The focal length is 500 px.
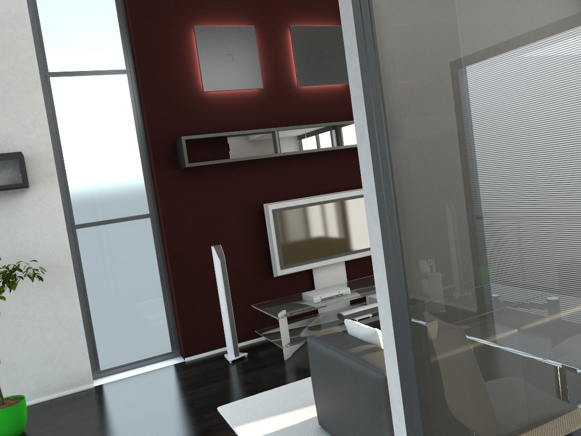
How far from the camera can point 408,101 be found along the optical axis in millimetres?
959

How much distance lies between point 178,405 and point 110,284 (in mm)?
1586

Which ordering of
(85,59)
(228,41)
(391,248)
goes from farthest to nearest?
(228,41), (85,59), (391,248)

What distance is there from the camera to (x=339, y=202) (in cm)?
578

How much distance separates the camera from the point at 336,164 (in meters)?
5.98

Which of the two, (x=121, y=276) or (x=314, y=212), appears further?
(x=314, y=212)

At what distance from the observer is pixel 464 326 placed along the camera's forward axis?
3.01ft

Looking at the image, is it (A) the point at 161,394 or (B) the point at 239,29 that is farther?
(B) the point at 239,29

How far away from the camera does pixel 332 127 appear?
18.4 ft

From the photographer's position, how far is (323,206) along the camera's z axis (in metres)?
5.70

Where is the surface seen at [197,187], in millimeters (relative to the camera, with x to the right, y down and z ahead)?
(-981, -325, 5287)

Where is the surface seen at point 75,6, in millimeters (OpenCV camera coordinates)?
(-2131, -2091, 4979)

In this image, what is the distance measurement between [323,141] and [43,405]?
12.4 feet

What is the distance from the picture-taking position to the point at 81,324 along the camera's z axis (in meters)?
4.84

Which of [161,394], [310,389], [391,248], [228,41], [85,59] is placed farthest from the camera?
[228,41]

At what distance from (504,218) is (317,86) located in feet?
17.4

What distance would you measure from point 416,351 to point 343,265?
16.2ft

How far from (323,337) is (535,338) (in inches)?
102

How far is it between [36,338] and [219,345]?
178cm

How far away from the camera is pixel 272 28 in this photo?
5622 mm

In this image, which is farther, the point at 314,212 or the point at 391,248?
the point at 314,212

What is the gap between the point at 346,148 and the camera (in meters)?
5.74

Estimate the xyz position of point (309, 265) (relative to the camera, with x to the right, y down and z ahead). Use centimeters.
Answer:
(21, 54, 563)
